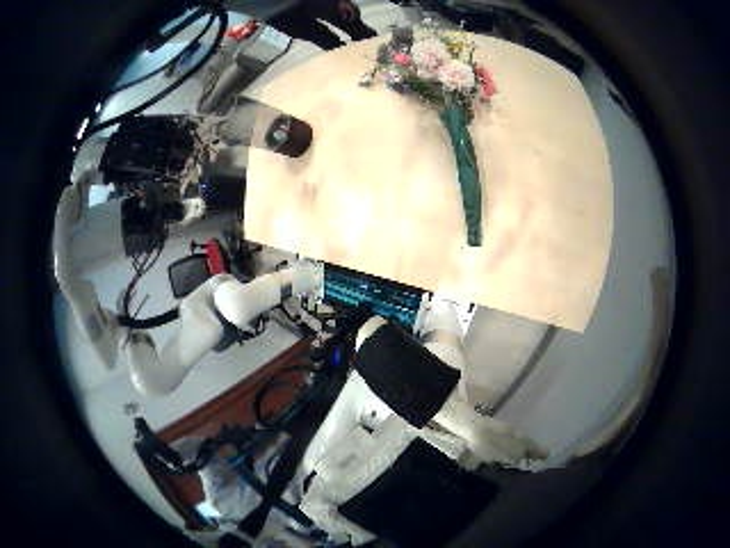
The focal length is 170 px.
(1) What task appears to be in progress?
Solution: Possibly handling a bouquet of flowers
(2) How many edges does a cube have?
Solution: Twelve edges
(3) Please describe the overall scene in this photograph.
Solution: A fisheye view shows a pale tabletop with a bunch of flowers wrapped in green and a dark, round object near its left edge. White robotic arms with black sections are visible below the tabletop. The surrounding area is cluttered with cables and dark equipment.
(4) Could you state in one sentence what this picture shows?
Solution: The picture shows white robotic arms beside a light-coloured table on which a bouquet of flowers is lying, seen through a fisheye lens.
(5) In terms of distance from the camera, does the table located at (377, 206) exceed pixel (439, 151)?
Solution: Yes.
